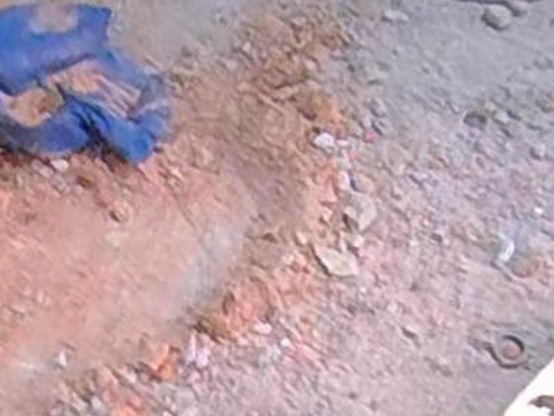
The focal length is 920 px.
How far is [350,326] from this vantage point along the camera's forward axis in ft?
2.564

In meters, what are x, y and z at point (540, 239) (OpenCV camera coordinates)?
(0.235, 0.028, 0.827)

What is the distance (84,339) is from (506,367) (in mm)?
350

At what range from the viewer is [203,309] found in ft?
2.567

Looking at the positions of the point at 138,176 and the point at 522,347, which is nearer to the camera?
the point at 522,347

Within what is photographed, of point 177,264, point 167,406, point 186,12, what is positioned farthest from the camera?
point 186,12

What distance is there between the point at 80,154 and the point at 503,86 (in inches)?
16.66

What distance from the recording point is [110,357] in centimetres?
76.6

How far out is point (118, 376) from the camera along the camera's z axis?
754 millimetres

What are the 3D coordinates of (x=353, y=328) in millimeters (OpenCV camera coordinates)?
(64, 101, 781)

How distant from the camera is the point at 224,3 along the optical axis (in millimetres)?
1012

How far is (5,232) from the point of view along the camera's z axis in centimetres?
84.0

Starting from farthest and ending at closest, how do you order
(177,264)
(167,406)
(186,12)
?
(186,12)
(177,264)
(167,406)

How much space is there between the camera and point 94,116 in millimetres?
838

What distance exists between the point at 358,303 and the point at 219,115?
0.790 feet

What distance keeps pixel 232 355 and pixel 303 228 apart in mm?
132

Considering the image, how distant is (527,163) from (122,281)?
39.4 cm

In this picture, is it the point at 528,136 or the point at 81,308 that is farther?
the point at 528,136

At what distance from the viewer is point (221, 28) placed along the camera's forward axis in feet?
3.233

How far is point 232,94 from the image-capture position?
0.923m

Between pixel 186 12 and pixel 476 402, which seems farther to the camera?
pixel 186 12

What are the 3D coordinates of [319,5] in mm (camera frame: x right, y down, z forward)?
(47, -222, 1000)

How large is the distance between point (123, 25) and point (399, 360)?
47.2cm
